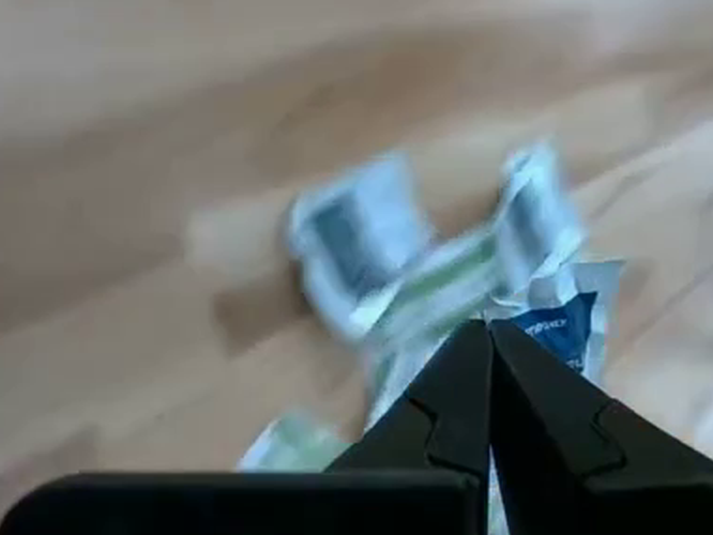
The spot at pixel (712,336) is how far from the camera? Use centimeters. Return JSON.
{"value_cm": 38.0}

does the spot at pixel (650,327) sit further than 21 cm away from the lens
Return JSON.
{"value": true}

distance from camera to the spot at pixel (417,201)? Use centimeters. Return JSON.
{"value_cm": 23.2}

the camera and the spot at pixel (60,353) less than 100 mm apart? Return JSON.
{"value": false}

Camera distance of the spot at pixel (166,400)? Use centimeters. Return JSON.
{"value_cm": 18.1}

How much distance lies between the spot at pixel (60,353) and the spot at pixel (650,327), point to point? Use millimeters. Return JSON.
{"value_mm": 296}

